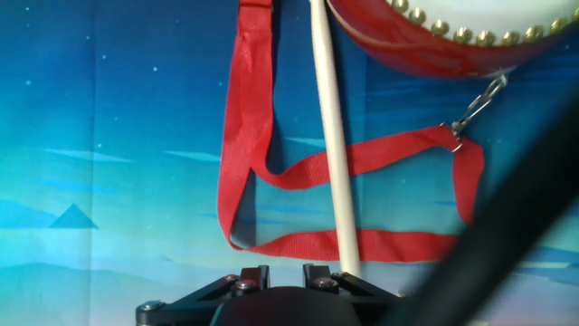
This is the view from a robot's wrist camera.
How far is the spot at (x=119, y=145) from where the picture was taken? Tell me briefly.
Somewhere near 31.8 cm.
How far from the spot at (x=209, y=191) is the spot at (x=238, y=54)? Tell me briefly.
Straight line: 10.8 cm.
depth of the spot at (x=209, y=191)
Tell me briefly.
Around 31.8 cm.
